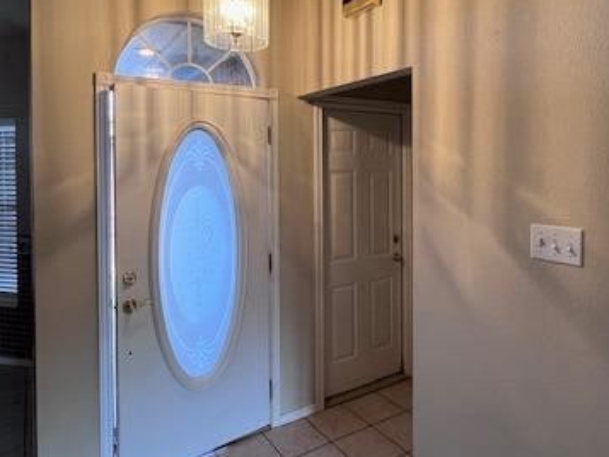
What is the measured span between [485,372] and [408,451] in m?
1.09

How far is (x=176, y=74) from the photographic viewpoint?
2323 mm

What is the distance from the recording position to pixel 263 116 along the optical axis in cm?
254

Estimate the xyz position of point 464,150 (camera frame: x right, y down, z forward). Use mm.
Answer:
(604, -303, 1691)

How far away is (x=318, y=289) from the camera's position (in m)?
2.90

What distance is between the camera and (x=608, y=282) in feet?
4.37

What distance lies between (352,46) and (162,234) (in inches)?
53.6

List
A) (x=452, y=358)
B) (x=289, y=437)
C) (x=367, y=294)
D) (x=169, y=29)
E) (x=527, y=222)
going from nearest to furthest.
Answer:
(x=527, y=222) < (x=452, y=358) < (x=169, y=29) < (x=289, y=437) < (x=367, y=294)

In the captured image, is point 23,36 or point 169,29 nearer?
point 169,29

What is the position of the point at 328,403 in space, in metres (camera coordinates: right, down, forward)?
(0.15, 1.10, 3.08)

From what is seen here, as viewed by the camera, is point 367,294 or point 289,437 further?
point 367,294

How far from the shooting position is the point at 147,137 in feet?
7.15

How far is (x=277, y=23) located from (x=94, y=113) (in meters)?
1.18

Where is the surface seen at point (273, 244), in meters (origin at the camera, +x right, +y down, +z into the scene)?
(-0.18, 0.08, 2.68)

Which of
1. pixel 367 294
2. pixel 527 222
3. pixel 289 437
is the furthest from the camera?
pixel 367 294

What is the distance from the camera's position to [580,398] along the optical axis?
4.76 feet

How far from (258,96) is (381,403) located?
6.88 ft

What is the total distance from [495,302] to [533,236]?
288mm

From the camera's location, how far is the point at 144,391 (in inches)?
91.8

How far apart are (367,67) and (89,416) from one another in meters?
2.13

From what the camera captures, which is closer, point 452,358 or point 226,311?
point 452,358

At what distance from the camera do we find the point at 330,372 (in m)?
3.10

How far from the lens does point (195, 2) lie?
90.7 inches
